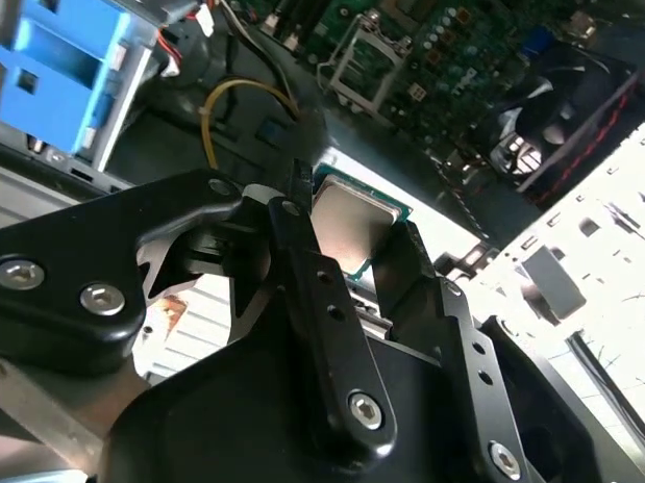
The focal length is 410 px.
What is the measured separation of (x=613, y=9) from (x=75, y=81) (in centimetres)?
36.3

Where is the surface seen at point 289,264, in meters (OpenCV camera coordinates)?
(-0.007, 0.005, 0.090)

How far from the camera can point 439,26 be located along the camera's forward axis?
32.9cm

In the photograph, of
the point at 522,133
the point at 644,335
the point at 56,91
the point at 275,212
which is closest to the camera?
the point at 275,212

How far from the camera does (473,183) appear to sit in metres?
0.35

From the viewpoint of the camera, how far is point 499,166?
30.3 centimetres

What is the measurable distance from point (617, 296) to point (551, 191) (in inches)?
15.80

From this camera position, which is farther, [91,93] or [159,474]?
[91,93]

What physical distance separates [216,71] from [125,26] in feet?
0.56

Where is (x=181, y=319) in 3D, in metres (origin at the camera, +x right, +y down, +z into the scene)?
(-0.179, 0.099, 0.523)

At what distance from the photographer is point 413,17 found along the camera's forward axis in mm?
329

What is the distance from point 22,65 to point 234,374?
20.9cm

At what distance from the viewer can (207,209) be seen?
9.9 cm

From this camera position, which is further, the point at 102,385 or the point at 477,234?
the point at 477,234

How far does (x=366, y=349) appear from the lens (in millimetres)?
78

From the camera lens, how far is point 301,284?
8.5 cm

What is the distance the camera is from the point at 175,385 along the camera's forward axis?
0.06 metres

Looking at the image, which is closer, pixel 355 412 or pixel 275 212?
pixel 355 412

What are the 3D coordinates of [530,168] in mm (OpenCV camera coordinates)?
(138, -49, 272)

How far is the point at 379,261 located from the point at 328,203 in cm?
3.1

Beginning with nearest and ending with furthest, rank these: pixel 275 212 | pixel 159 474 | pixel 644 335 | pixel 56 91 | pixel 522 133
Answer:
pixel 159 474 < pixel 275 212 < pixel 56 91 < pixel 522 133 < pixel 644 335

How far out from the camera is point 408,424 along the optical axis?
7.7 cm

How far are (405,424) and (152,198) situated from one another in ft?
0.23
